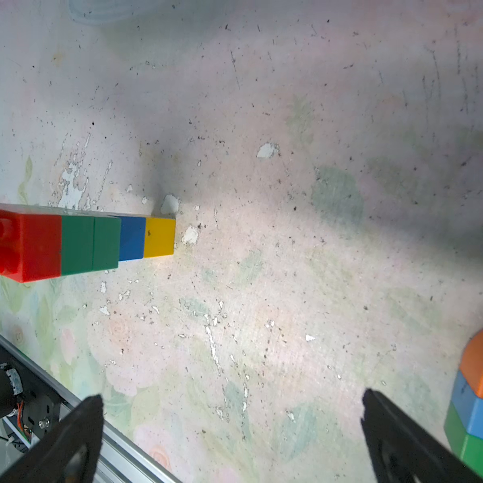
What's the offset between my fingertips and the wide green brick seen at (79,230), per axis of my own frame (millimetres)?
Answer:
That's 86 millimeters left, 27 millimeters up and 81 millimeters forward.
